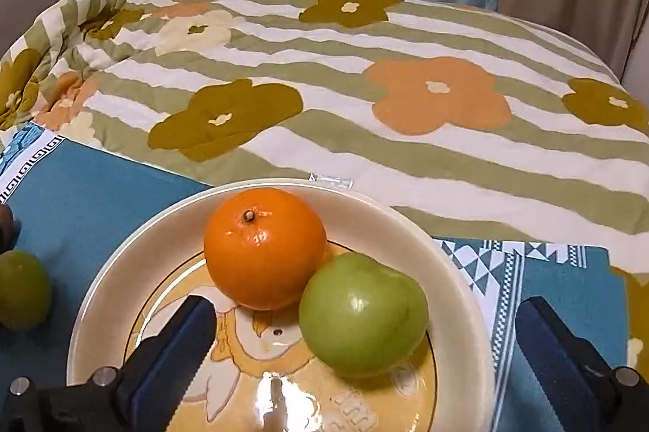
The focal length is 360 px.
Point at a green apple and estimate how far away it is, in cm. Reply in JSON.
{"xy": [363, 314], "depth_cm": 12.8}
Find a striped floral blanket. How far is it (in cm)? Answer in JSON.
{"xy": [421, 128], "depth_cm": 57.7}
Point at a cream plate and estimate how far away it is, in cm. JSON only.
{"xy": [93, 307], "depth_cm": 13.9}
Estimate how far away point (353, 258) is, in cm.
14.5
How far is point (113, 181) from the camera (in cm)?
24.7
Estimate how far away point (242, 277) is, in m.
0.15
